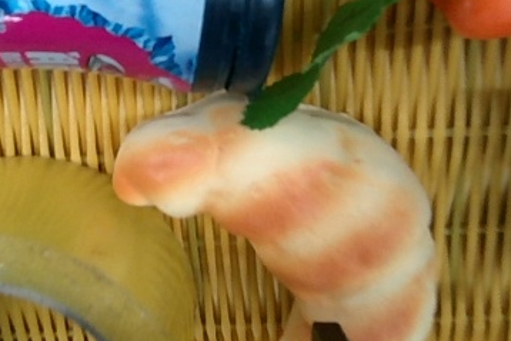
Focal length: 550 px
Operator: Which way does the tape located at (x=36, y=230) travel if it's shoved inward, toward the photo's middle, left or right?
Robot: Right
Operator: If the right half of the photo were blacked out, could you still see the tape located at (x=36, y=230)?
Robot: Yes
